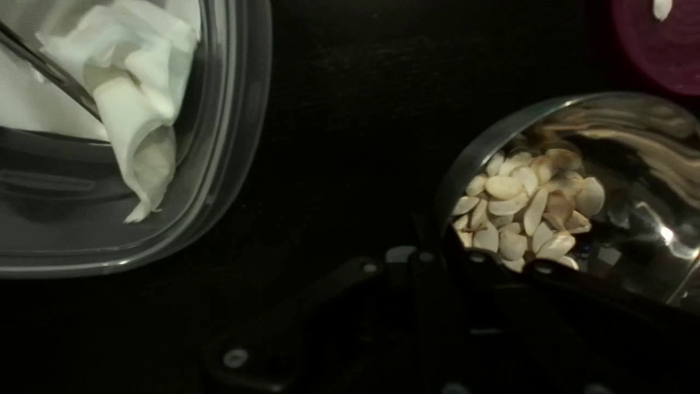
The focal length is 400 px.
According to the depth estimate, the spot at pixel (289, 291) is 0.28 m from the camera.
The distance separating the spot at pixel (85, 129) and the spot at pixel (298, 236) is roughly 0.13 m.
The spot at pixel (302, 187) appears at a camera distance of 0.26 m.
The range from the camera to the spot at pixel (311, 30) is 0.23 m.
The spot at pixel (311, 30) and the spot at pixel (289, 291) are 0.17 m apart.
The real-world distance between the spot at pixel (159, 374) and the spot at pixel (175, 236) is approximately 0.16 m.
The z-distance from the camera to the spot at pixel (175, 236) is 0.16 m.
